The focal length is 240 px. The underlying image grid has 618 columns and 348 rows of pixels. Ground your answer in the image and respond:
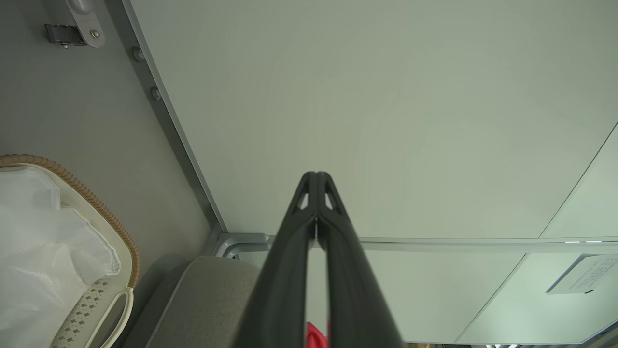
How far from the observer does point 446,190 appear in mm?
699

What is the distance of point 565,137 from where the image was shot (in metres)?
0.55

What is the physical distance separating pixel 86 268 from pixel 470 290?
1.34 metres

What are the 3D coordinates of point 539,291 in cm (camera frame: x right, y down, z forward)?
(100.4, 55.5, 99.5)

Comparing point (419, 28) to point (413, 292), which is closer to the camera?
point (419, 28)

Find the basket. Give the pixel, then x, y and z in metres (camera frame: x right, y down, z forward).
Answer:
[128,251], at (-0.326, 0.152, 0.408)

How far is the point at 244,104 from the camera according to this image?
59.8 cm

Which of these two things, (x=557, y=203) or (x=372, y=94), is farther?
(x=557, y=203)

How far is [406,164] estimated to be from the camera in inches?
25.86

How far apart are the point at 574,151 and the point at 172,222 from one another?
112.4 centimetres

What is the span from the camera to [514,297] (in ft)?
3.41

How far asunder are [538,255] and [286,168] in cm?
98.0

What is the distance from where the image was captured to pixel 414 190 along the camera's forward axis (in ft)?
2.34

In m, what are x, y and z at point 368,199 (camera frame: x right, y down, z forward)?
(0.181, 0.108, 0.759)

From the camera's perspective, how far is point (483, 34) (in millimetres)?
448

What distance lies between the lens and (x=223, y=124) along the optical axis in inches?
25.18

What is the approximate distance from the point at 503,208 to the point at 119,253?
98.8 cm

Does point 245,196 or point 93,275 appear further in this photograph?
point 245,196
